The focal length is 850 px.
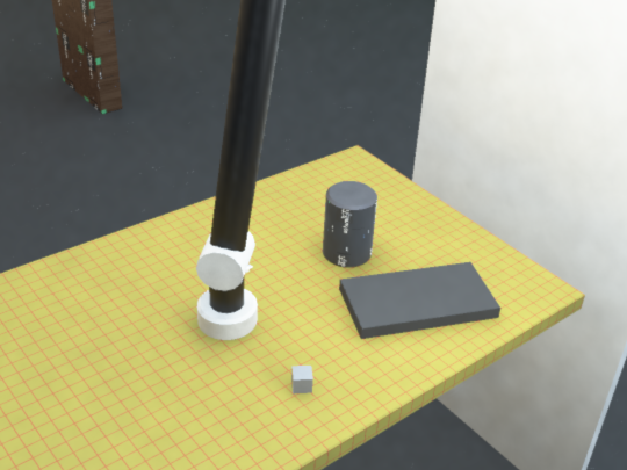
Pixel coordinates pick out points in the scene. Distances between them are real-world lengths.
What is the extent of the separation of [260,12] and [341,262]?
18.70 inches

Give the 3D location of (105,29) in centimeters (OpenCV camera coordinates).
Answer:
(-67.0, -66.2, 275.9)

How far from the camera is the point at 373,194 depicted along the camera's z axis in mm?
1207

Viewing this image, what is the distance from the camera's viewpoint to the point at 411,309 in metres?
1.15

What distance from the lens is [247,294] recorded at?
113.4 centimetres

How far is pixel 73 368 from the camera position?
41.73 inches

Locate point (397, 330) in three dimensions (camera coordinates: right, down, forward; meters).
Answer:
(0.113, 0.128, 1.129)

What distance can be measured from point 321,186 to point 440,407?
0.72 meters

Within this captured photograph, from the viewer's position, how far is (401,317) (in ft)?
3.71

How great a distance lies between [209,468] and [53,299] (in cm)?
36.3

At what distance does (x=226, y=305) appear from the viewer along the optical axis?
1.09 meters

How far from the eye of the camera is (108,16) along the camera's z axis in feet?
9.00

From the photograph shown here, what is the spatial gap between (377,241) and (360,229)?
0.345 ft

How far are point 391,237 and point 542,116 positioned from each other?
33.6 cm

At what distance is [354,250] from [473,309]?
0.19 meters

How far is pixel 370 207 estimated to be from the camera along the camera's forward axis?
1191mm

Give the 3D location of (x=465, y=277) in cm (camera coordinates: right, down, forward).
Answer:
(21.8, 6.2, 120.5)

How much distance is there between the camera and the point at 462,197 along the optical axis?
5.294 ft
